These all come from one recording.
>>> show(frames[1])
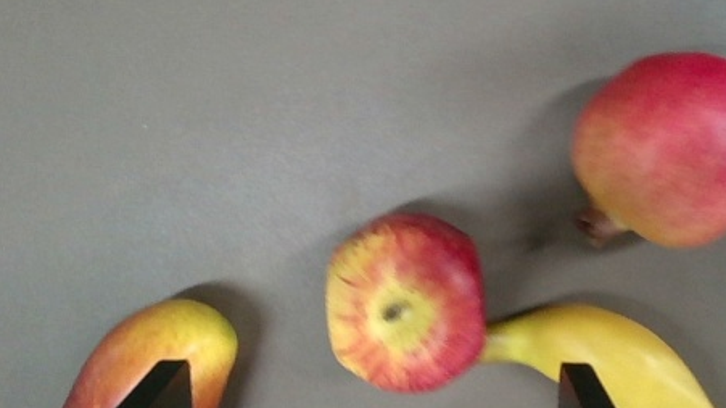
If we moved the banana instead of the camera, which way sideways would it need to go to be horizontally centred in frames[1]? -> left
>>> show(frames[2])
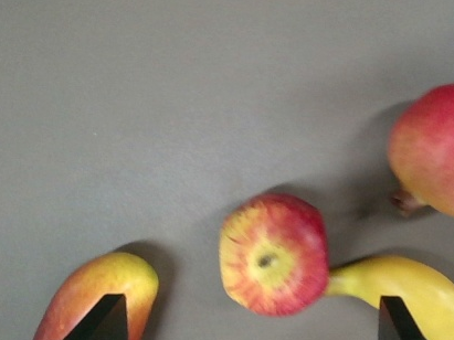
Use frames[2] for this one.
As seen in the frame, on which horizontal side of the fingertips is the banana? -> right
